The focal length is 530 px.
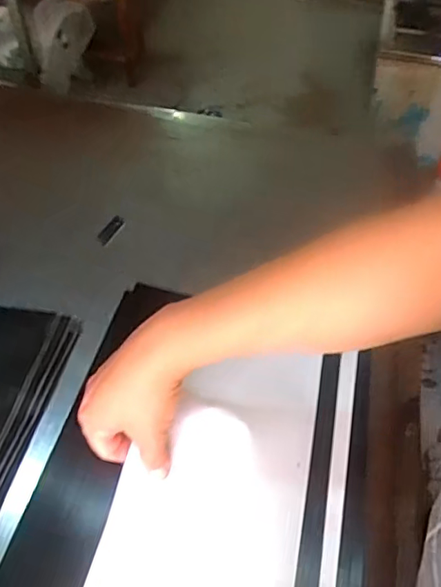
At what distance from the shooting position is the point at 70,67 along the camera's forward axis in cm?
182.2

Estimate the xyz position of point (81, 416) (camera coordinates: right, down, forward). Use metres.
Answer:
(-0.101, 0.090, 0.398)

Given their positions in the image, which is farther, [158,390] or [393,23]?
[393,23]

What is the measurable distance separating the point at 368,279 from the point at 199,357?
0.124 meters

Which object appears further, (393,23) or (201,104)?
(201,104)

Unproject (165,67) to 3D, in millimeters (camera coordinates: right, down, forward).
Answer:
(-206, -842, 1955)

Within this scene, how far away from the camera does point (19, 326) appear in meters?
0.506

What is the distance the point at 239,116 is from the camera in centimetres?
196.9

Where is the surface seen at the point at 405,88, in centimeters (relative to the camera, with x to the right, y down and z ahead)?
(45.0, -49.8, 125.4)

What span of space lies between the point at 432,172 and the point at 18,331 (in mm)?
1142

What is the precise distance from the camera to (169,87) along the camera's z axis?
202.8 centimetres

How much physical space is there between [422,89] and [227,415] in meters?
1.097

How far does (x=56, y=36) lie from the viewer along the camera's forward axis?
1787mm

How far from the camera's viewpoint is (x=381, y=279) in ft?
1.017

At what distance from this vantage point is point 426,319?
0.321m

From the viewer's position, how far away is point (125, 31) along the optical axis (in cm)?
179.7

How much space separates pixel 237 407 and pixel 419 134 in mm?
1159

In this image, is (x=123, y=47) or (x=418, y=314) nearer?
(x=418, y=314)

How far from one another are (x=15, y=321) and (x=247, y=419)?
0.776ft

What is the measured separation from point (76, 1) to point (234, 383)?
1.652m

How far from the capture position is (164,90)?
2.024m

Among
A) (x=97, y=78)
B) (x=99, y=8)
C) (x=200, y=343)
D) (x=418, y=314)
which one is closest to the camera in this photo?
(x=418, y=314)

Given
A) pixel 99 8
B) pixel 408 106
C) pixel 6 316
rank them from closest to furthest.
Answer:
pixel 6 316 → pixel 408 106 → pixel 99 8
